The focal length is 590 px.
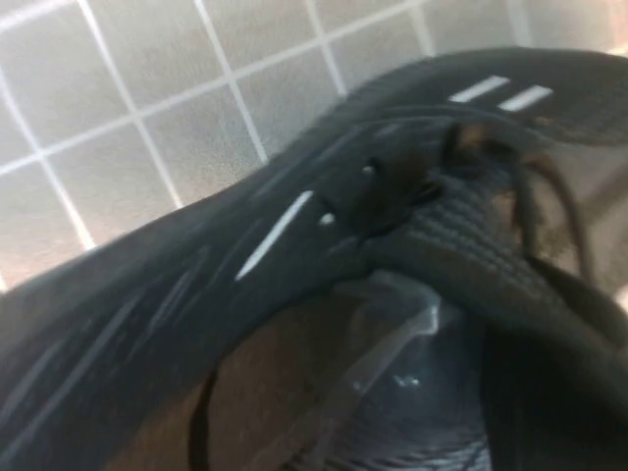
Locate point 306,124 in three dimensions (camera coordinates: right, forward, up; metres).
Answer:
(0.000, 0.237, 0.048)

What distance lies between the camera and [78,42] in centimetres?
22.0

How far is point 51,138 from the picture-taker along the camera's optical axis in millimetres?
226

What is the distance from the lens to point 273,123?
9.28 inches

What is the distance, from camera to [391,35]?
9.22 inches

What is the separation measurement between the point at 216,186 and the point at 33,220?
0.234 ft

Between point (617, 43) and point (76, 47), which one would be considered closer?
point (76, 47)

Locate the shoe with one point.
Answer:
(295,226)

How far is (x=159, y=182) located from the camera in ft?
0.77

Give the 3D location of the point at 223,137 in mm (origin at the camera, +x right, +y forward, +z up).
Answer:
(-33, 234, 42)

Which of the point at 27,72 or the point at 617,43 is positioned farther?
the point at 617,43

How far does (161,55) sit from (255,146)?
0.05m

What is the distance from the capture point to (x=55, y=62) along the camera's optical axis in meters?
0.22

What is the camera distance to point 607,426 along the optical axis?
0.272ft

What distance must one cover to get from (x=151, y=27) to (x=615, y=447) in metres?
0.20

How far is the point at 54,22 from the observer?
217 millimetres
